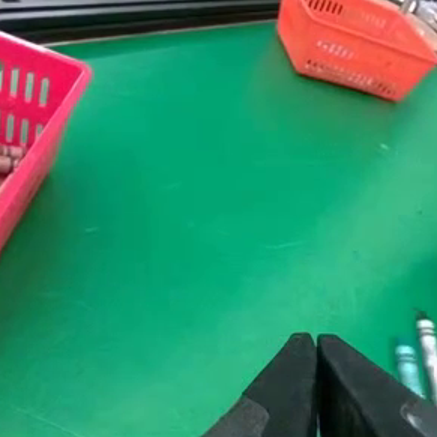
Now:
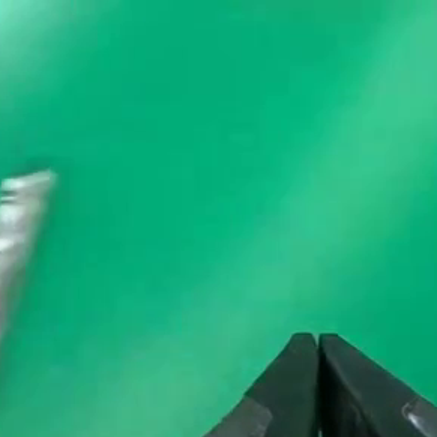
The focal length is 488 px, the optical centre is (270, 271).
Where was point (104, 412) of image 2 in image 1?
[205, 395]
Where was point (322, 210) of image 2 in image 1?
[345, 295]
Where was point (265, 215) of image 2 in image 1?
[308, 291]
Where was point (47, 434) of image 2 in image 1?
[169, 402]
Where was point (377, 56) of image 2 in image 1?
[386, 196]
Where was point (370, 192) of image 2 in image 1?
[377, 289]
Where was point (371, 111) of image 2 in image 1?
[381, 234]
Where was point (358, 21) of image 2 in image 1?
[374, 170]
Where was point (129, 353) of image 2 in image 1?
[221, 362]
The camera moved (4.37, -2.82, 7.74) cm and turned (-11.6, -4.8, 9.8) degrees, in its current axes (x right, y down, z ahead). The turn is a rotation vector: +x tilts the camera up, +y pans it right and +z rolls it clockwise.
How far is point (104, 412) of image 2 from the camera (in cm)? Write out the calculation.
In image 1: (205, 395)
Lens distortion: small
With the camera's turn undone = (205, 395) rotated by (11.6, 4.8, -9.8) degrees = (260, 299)
Disparity in x = 260 - 104 = 156 px
Pixels from centre = 260 - 270 = -10 px
Depth = (focal length * move right - pixels from centre * move ahead) / disparity = (488 * 4.37 - (-10) * 7.74) / 156 = (2132.56 - (-77.4)) / 156 = 2209.96 / 156 = 14.2 cm
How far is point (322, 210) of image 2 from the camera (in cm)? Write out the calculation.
In image 1: (345, 295)
Lens distortion: small
With the camera's turn undone = (345, 295) rotated by (11.6, 4.8, -9.8) degrees = (383, 178)
Disparity in x = 383 - 322 = 61 px
Pixels from centre = 383 - 270 = 113 px
Depth = (focal length * move right - pixels from centre * move ahead) / disparity = (488 * 4.37 - 113 * 7.74) / 61 = (2132.56 - 874.62) / 61 = 1257.94 / 61 = 20.6 cm
